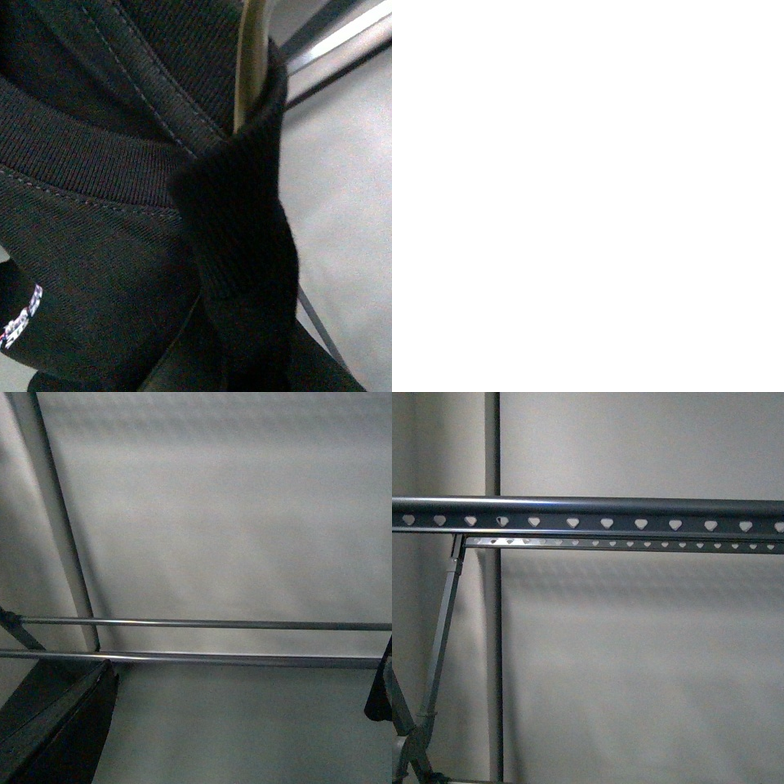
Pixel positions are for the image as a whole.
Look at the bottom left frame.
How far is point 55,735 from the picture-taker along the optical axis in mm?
70

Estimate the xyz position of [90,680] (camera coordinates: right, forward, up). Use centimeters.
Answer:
(-2.8, 8.9, -2.5)

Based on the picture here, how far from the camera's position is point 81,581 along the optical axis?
1398 mm

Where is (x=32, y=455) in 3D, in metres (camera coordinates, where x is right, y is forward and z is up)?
(-0.533, 1.092, 0.431)

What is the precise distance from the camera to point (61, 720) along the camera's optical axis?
74 mm

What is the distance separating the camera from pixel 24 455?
1.073 metres

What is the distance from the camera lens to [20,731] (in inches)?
2.74

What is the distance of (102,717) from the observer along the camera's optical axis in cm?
9.0

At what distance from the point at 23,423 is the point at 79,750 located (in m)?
1.225

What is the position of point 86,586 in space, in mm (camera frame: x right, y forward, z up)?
(-461, 1409, 8)

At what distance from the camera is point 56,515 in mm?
1226

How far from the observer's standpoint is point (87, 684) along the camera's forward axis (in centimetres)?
8.7

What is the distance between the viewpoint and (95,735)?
86 mm
